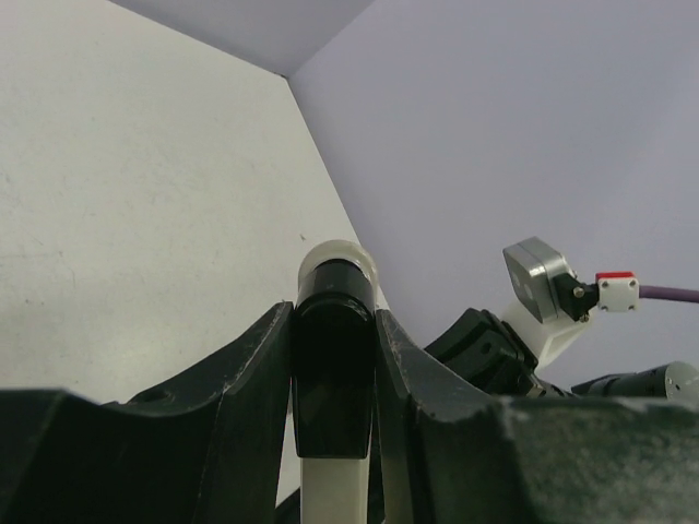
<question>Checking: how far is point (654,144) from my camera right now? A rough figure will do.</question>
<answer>65 cm</answer>
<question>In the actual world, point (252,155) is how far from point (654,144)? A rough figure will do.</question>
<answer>63 cm</answer>
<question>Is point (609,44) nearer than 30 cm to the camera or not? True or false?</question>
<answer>false</answer>
